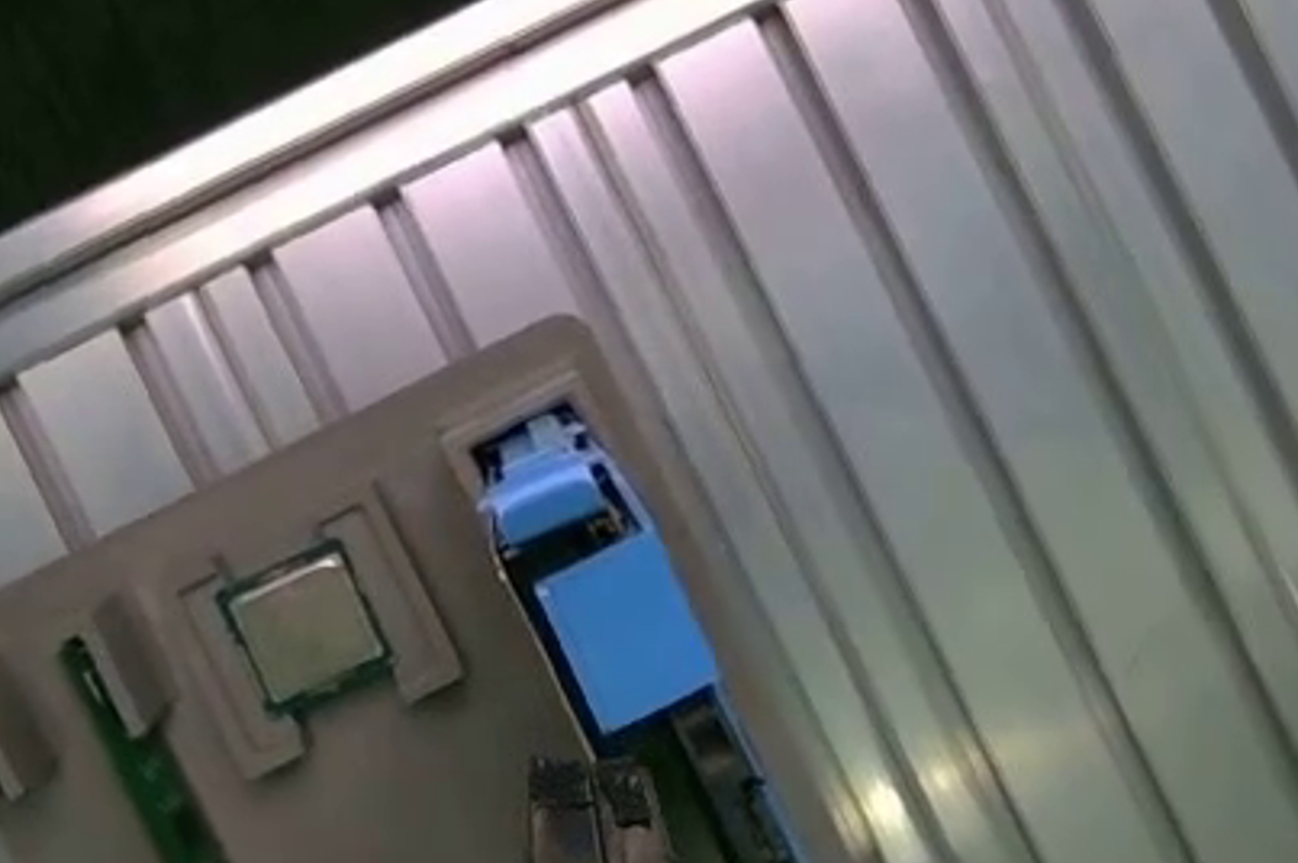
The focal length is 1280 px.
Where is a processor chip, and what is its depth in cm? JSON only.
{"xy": [304, 629], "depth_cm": 33.5}
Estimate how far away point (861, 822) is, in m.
0.356
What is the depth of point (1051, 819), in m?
0.356
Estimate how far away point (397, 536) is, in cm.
33.6
